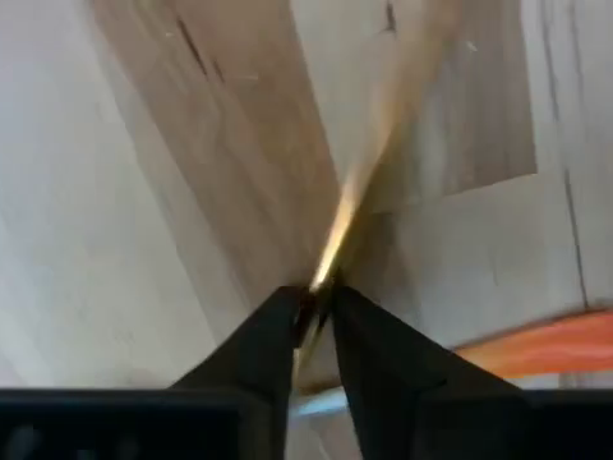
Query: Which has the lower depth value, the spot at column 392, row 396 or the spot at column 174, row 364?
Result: spot at column 392, row 396
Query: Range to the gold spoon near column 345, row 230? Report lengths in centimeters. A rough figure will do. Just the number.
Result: 9
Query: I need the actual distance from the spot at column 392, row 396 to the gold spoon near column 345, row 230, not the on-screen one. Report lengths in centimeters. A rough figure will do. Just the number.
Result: 4
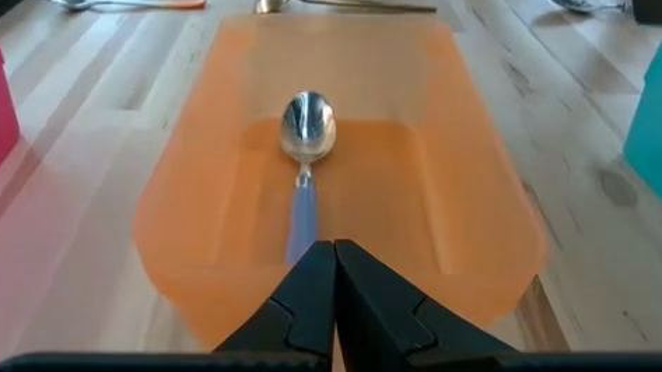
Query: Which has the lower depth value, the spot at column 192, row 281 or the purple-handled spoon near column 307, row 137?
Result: spot at column 192, row 281
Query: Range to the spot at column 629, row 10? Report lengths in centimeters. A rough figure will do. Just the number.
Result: 45
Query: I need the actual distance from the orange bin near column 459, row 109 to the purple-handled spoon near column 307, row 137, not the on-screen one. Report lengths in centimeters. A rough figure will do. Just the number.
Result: 9
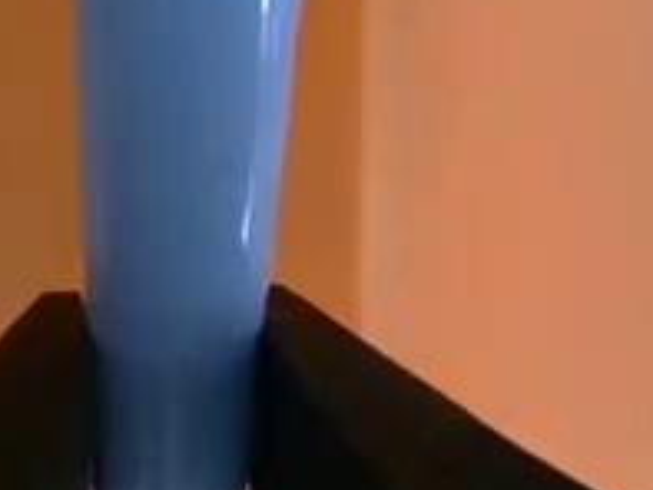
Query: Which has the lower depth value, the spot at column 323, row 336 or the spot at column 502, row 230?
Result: spot at column 323, row 336
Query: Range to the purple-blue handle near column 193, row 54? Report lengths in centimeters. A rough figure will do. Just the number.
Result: 8
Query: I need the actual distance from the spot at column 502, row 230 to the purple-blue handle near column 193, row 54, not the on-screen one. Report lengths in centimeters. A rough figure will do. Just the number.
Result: 8
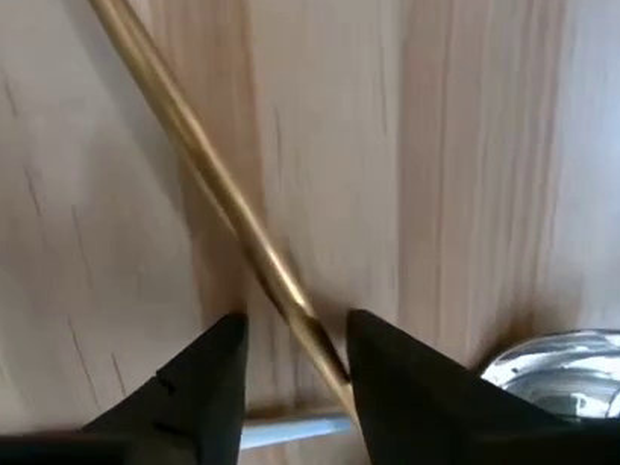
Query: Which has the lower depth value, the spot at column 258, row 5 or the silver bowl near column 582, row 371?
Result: spot at column 258, row 5
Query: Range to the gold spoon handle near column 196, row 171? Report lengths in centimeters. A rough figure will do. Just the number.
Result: 9
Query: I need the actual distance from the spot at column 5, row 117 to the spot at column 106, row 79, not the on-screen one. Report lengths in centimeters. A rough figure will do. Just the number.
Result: 2
